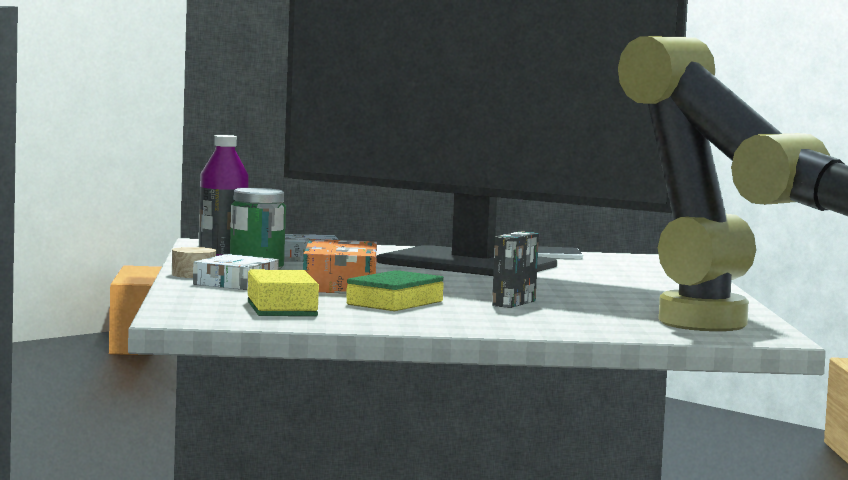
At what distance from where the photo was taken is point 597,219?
3327 mm

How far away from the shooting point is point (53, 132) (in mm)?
6188

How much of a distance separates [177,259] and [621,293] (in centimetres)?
57.5

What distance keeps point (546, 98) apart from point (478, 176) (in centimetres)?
15.0

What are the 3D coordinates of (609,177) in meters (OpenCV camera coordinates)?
(0.250, -0.084, 2.778)

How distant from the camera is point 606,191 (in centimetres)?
278.1

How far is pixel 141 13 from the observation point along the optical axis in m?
6.374

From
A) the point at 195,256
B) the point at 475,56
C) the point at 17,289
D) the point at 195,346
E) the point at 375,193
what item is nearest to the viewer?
the point at 195,346

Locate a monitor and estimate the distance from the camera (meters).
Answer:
(474,107), 2.859 meters

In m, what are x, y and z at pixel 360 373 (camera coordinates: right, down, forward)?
(-0.103, 0.216, 3.338)

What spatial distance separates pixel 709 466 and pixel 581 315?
2527mm

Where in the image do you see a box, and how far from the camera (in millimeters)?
(229, 270), 2573 millimeters

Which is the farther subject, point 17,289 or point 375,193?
point 17,289

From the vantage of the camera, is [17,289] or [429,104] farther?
[17,289]

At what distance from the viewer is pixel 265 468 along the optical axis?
3349 mm

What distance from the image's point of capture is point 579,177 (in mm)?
2797

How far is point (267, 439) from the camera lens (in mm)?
3343

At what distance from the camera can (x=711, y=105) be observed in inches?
94.22

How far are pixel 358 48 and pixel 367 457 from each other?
75.5cm
